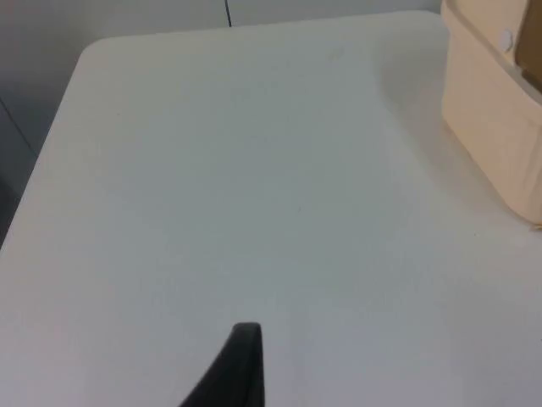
Relative to the camera, is the surface at (89, 172) nearer than the surface at (401, 17)? Answer yes or no.
Yes.

Compare the surface at (235, 26) with the box located at (495, 127): which one is closer to the camera?
The box located at (495, 127).

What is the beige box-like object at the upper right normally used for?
Holding or storing things

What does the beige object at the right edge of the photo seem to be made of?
Wood, or something that looks like it

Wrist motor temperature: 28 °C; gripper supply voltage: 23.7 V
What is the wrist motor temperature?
28 °C

How far off is the surface at (436, 313) from whoever took this picture? A rough figure will do. Write numbers in words.
Forty-two centimetres.

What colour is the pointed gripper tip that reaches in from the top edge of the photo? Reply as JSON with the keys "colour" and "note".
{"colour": "black", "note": "The tip reaches in from the bottom edge, not the top."}

